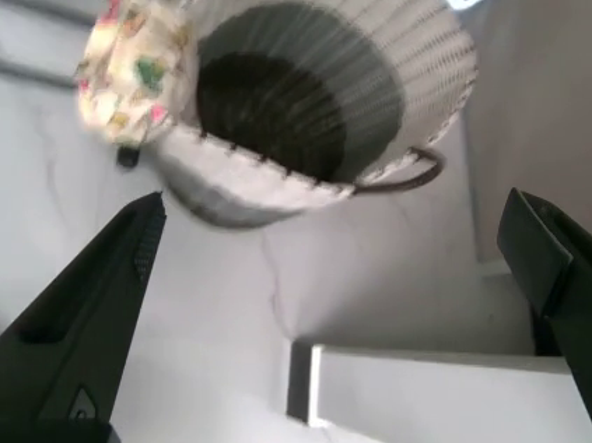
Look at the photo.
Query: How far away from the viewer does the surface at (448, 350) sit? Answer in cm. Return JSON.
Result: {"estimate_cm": 115.8}
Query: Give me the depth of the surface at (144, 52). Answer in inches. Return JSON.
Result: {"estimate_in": 17.1}
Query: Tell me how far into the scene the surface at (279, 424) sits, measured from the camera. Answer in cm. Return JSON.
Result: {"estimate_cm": 91.6}
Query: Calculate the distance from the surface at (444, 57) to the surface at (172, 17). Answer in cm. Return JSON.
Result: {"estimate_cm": 49.2}
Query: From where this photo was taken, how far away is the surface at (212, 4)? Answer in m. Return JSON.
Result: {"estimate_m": 0.553}
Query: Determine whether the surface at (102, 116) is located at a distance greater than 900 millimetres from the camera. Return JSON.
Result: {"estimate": false}
